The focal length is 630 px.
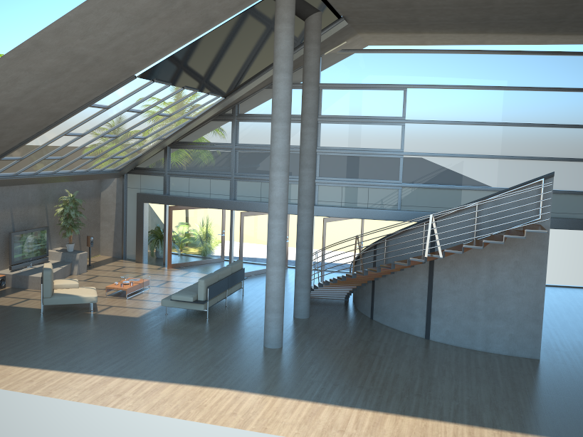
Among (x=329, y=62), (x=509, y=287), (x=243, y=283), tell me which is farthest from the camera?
(x=329, y=62)

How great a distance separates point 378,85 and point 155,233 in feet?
29.6

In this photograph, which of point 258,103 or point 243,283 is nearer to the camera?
point 243,283

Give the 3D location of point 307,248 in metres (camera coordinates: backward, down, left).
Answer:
(-14.45, 0.67, -0.36)

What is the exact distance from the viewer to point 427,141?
1757cm

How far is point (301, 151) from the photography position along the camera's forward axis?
14.3 m

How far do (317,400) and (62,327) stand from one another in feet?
20.2

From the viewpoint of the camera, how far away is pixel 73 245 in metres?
18.6

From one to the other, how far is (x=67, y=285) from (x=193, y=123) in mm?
6054

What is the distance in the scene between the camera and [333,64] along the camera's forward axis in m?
17.9

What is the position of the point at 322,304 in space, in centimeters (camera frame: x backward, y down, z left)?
(-1598, 218, -77)

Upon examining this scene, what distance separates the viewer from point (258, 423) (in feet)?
29.7

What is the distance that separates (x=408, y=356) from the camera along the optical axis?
1228 cm

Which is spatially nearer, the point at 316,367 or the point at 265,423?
the point at 265,423

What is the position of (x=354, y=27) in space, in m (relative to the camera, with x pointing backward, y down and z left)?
(-16.53, -5.02, -1.66)

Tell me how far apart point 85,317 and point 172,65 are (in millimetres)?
5848

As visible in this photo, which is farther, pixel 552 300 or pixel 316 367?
pixel 552 300

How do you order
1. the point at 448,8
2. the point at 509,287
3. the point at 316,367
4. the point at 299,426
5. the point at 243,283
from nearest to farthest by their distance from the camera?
the point at 299,426 < the point at 316,367 < the point at 509,287 < the point at 448,8 < the point at 243,283

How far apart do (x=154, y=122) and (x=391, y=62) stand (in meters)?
6.70

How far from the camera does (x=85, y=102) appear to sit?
12745mm

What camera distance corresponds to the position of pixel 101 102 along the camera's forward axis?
42.9ft

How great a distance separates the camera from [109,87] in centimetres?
1261

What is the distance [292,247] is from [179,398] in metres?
15.4
